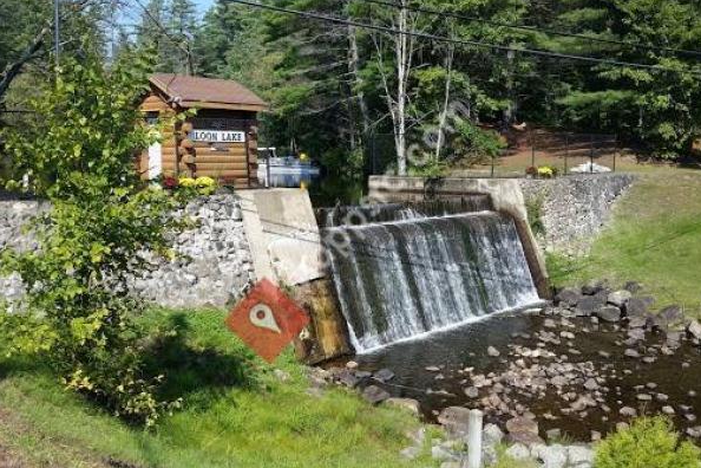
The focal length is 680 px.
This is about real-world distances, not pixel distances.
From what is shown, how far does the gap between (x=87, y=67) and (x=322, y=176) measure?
108 ft

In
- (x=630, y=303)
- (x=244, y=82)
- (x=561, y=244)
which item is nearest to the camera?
(x=630, y=303)

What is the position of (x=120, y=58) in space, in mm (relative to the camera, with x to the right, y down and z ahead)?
(-3022, -2307, 8900)

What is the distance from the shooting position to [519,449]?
10423mm

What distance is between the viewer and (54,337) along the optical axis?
25.8ft

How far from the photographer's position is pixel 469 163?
111ft

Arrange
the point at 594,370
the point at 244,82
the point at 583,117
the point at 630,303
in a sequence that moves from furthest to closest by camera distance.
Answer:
1. the point at 244,82
2. the point at 583,117
3. the point at 630,303
4. the point at 594,370

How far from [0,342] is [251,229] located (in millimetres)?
5884

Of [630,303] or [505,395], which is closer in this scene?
[505,395]

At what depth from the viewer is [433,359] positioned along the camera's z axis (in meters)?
15.8

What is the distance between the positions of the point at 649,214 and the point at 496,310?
817 cm

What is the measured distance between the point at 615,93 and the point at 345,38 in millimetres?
14007

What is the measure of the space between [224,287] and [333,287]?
9.52 ft

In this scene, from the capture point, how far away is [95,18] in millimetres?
15728

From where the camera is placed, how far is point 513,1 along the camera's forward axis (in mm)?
33216

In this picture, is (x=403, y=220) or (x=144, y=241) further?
(x=403, y=220)

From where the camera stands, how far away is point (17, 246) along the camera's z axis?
39.1ft

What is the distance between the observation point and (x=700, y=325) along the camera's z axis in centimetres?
1822

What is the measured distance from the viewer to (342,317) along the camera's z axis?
15.8 metres

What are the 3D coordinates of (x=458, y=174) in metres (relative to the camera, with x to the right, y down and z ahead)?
(5.03, -2.78, 31.49)

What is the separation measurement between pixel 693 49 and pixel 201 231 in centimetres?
2453

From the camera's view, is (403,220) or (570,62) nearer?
(403,220)

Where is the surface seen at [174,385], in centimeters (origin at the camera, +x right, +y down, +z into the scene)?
(-279, 240, 1070)
